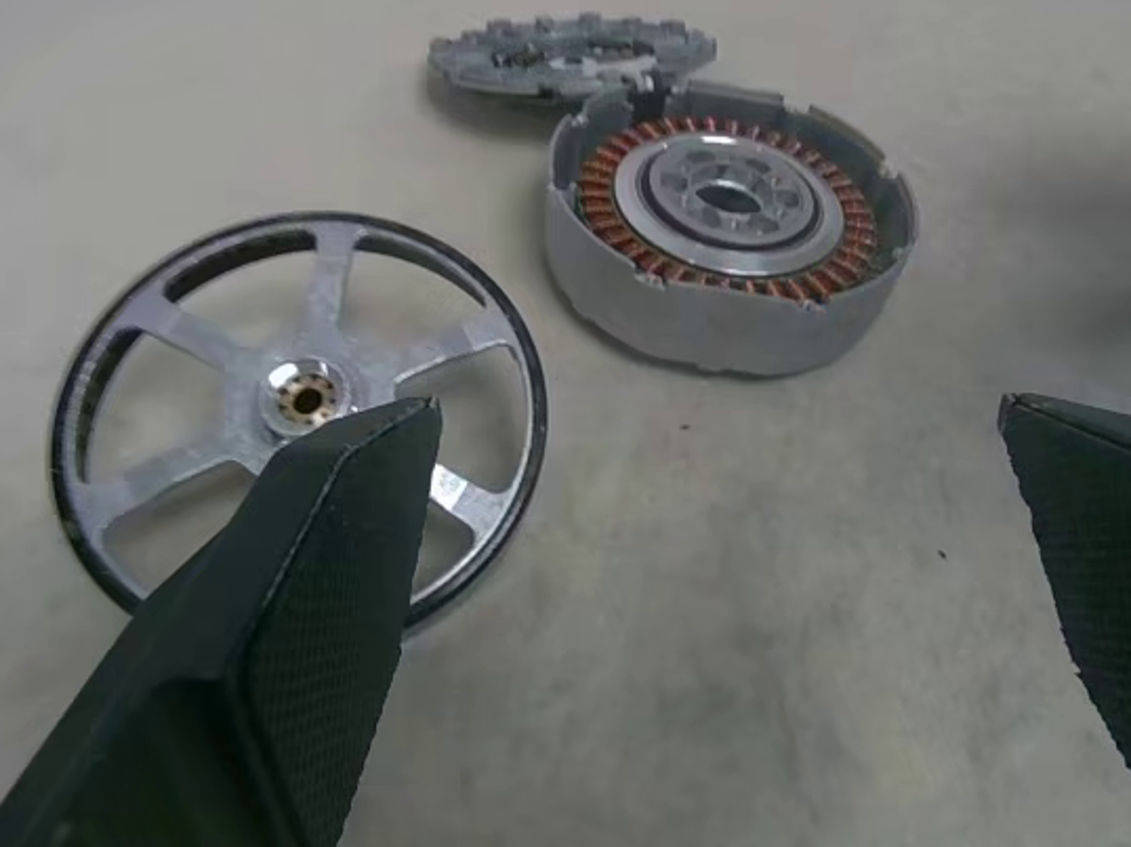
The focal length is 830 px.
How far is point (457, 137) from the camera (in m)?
0.207
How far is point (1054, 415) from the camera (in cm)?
8.9
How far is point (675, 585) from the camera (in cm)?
13.1
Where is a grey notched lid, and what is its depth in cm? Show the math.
Location: (574, 57)
Opposite edges: (429, 56), (713, 56)
Apparent size = 713 - 429 = 284 px
True size ≈ 7.5 cm
Distance from the camera = focal length × true size / apparent size = 830 × 7.5 / 284 = 21.9 cm
